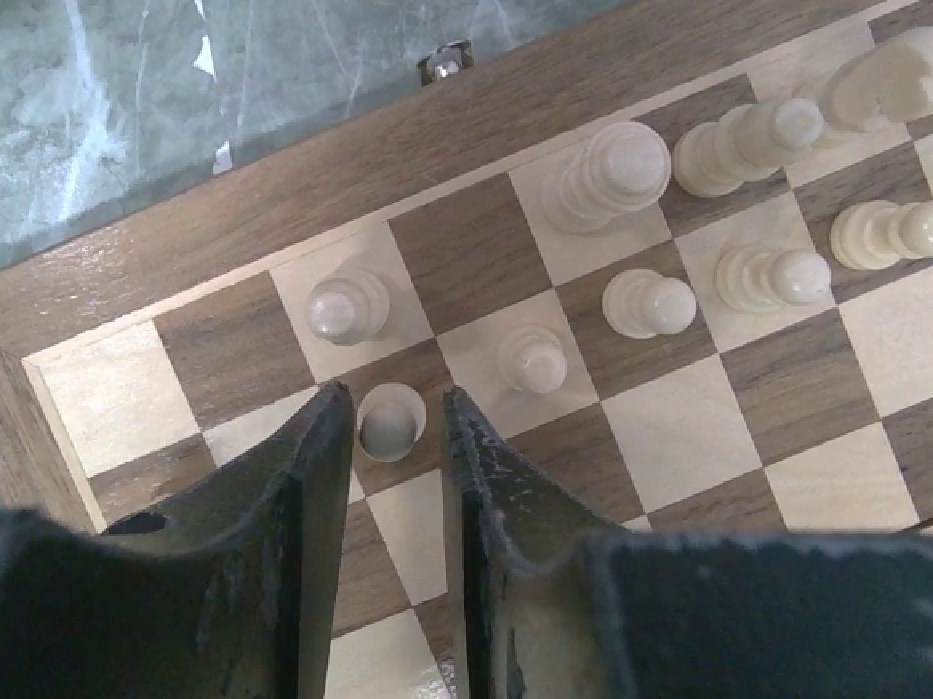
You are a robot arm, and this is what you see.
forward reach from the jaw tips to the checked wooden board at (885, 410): 0.8 cm
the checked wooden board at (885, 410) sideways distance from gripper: 11.8 cm to the right
